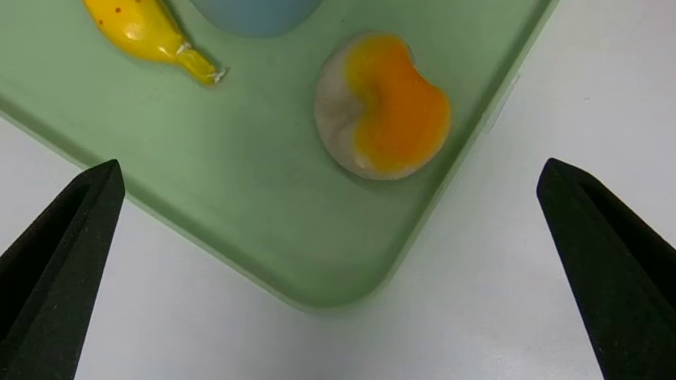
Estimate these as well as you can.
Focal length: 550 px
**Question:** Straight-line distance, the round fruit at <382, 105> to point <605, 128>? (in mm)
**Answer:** 106

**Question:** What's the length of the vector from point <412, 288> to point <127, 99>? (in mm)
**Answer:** 167

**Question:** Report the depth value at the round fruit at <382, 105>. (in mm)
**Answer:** 211

